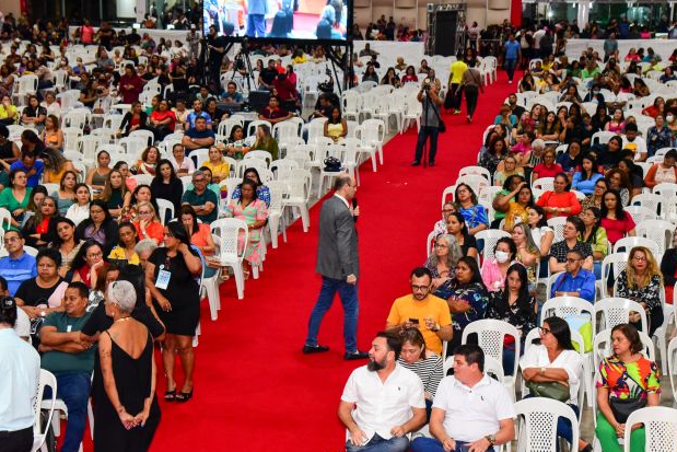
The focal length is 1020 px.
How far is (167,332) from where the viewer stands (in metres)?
6.84

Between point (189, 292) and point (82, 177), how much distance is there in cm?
476

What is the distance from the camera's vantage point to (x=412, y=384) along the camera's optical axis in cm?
538

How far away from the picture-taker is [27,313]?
21.4ft

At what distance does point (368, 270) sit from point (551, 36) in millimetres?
15722

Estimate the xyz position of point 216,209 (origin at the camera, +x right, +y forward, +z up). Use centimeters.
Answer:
(-114, 953, 15)

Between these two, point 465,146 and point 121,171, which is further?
point 465,146

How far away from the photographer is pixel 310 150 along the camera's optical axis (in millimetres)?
12493

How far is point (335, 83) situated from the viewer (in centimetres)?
1960

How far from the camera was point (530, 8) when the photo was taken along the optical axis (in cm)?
3068

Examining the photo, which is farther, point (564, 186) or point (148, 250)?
point (564, 186)

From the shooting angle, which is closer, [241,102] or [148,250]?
[148,250]

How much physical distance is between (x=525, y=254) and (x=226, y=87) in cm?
1053

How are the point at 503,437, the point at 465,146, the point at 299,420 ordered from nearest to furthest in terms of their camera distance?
the point at 503,437
the point at 299,420
the point at 465,146

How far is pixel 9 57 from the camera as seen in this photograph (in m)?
18.9

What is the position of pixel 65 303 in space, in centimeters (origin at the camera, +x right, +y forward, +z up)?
(-167, 627, -48)

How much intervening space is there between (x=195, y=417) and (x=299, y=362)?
115 centimetres

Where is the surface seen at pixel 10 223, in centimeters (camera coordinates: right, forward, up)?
(-302, 943, 2)

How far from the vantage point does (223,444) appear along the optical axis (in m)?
6.29

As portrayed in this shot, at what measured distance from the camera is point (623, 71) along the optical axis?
20.2 metres

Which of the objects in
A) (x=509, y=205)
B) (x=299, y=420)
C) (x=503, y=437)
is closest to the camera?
(x=503, y=437)

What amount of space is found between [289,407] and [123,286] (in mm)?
2259

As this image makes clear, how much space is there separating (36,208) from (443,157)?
684cm
